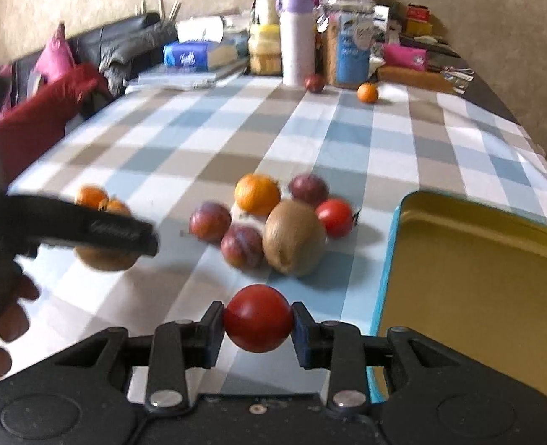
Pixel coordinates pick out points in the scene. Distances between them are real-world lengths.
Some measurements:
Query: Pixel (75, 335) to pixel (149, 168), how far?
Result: 24.2 cm
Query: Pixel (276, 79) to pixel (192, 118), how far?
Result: 23.0 cm
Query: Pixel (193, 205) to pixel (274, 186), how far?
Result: 9.4 cm
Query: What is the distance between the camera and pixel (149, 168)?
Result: 38.9 cm
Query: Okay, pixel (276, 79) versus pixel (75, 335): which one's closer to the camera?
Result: pixel (75, 335)
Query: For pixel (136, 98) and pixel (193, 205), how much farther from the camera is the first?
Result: 28.3 cm
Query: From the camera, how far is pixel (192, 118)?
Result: 49.4 cm
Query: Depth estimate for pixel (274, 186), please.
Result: 29.4 cm
